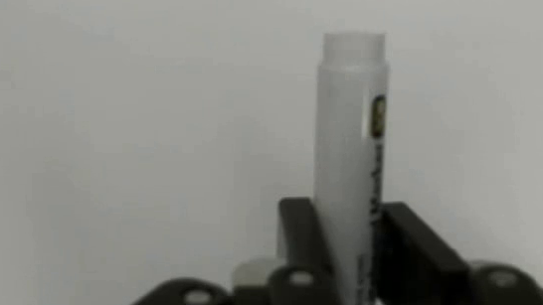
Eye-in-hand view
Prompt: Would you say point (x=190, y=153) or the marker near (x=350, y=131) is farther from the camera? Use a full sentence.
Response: For point (x=190, y=153) versus the marker near (x=350, y=131), the deeper object is point (x=190, y=153).

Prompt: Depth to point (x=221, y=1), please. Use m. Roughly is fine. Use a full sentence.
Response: The camera is separated from point (x=221, y=1) by 0.32 metres.

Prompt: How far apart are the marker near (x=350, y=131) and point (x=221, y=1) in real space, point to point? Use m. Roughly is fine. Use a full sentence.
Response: The distance separating the marker near (x=350, y=131) and point (x=221, y=1) is roughly 0.17 metres.

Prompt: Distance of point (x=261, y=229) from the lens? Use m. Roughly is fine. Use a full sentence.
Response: Point (x=261, y=229) lies at roughly 0.32 metres from the camera.

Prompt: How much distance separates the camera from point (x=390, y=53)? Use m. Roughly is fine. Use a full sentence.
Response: The distance from the camera to point (x=390, y=53) is 0.32 metres.

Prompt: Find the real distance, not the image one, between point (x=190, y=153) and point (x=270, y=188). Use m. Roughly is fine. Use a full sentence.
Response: Taking depth into account, point (x=190, y=153) and point (x=270, y=188) are 0.04 metres apart.

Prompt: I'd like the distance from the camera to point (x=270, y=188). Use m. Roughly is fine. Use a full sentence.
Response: In camera coordinates, point (x=270, y=188) has a depth of 0.32 metres.

